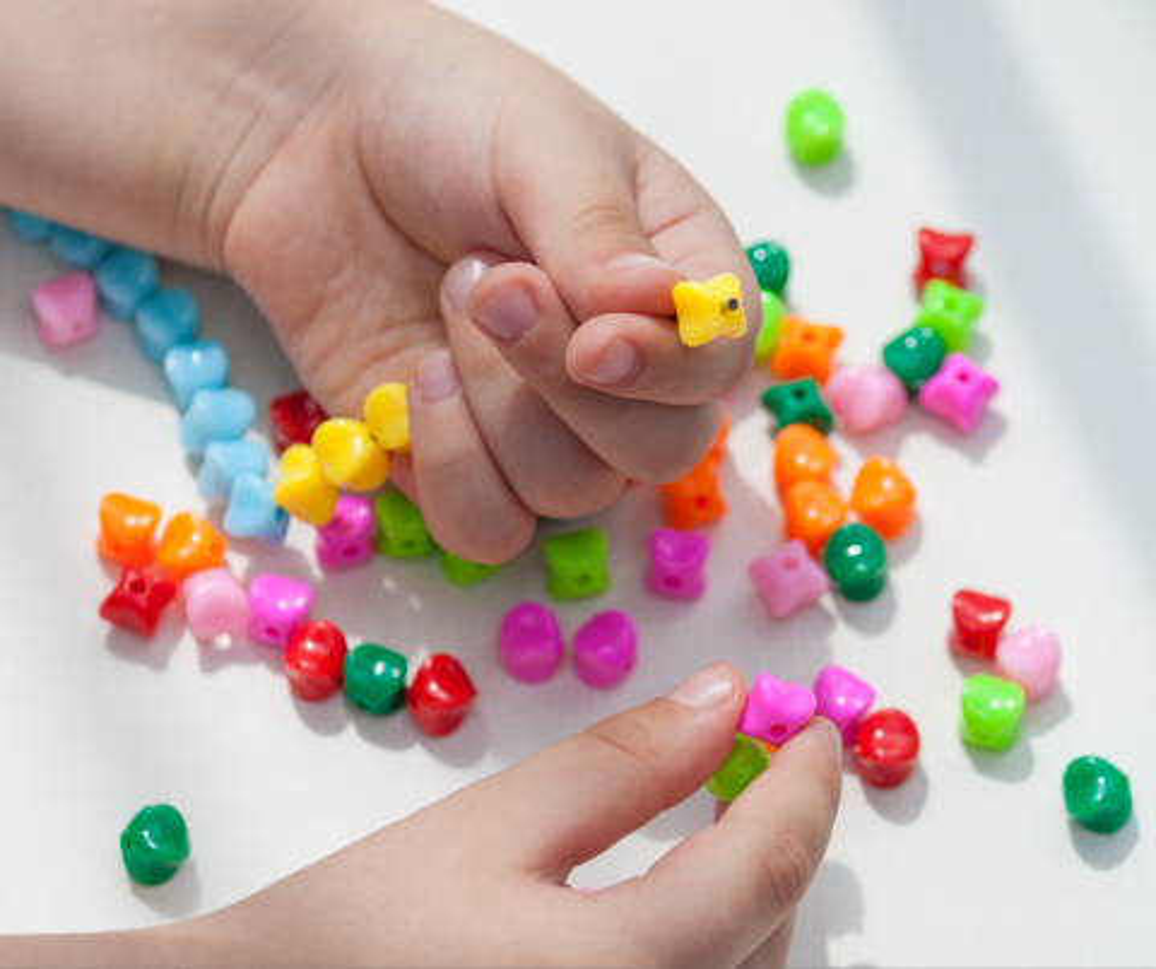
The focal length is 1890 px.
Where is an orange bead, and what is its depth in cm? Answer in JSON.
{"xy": [882, 497], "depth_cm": 25.7}
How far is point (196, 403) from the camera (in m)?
0.259
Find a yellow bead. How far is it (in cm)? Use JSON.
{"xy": [304, 488], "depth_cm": 24.6}
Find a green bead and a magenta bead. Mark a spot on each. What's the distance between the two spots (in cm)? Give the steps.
Green bead: at (155, 844), depth ~ 23.4 cm
Magenta bead: at (788, 579), depth ~ 25.2 cm
Gap in the image plane ~ 8.6 cm
Depth gap = 25.2 - 23.4 = 1.8 cm
Distance = sqrt(gap in the image plane**2 + depth gap**2) = sqrt(8.6**2 + 1.8**2) = 8.8 cm
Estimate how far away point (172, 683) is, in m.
0.250
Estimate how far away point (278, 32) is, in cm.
26.6
